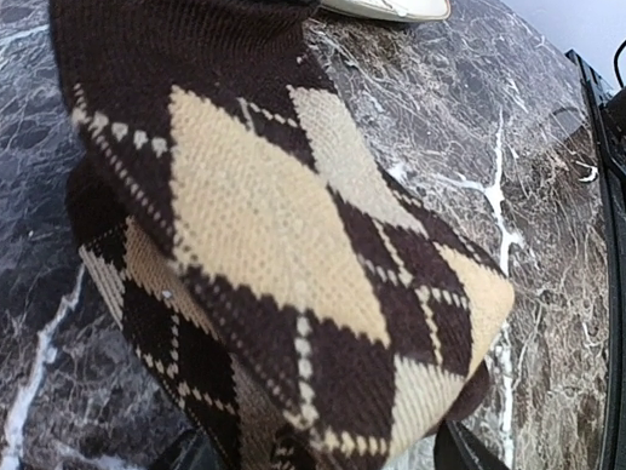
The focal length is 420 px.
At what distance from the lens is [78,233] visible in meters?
0.114

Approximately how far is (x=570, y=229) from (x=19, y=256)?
290mm

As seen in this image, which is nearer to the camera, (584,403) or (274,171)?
(274,171)

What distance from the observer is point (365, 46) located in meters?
0.238

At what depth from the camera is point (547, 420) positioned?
15.6 cm

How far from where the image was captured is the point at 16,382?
90 millimetres

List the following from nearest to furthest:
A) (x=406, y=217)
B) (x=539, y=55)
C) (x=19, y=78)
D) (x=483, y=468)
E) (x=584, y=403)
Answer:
1. (x=483, y=468)
2. (x=406, y=217)
3. (x=19, y=78)
4. (x=584, y=403)
5. (x=539, y=55)

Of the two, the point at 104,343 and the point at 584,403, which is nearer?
the point at 104,343

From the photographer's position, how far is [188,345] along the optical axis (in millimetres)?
112

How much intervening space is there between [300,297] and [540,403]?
15.9 cm

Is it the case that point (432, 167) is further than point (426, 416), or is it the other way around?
point (432, 167)

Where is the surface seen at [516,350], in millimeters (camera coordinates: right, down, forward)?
(91, 52, 167)

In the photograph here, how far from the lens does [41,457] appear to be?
84 mm

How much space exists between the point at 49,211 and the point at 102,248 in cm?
2.8

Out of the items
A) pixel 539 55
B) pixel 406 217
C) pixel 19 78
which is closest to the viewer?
pixel 406 217

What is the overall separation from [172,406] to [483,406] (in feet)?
0.382

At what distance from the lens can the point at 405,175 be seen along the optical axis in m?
0.192

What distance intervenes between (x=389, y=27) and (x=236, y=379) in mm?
255

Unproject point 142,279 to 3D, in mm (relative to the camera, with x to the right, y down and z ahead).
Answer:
(-49, 13, 113)

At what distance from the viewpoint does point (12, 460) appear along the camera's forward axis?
80mm

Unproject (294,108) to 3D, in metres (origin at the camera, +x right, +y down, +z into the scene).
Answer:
(-0.004, -0.029, 0.093)

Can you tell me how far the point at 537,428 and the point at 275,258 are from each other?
16.0cm

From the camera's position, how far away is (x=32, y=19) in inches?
5.88
